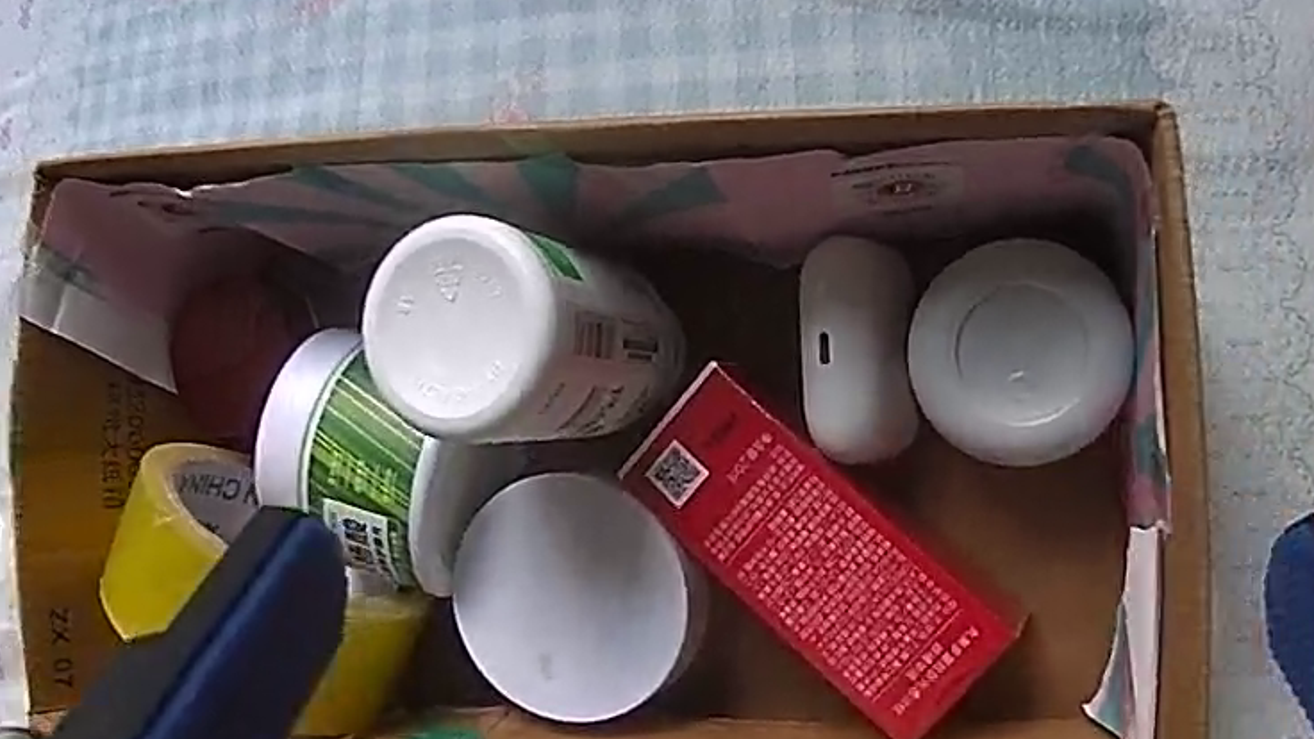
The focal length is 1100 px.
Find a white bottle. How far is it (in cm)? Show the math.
Location: (502, 332)
Edge pixels: (523, 231), (523, 440)
Span in the image = 440 − 231 = 209 px
Physical span ≈ 4.4 cm
Depth = focal length × physical span / span in the image = 1100 × 4.4 / 209 = 23.2 cm
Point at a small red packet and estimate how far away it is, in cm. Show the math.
Location: (729, 477)
Edge pixels: (667, 411), (967, 689)
Span in the image = √((967 − 667)² + (689 − 411)²) = 409 px
Physical span ≈ 10.3 cm
Depth = focal length × physical span / span in the image = 1100 × 10.3 / 409 = 27.7 cm
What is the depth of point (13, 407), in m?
0.26
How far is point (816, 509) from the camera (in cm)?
26.2
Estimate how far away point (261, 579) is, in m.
0.10
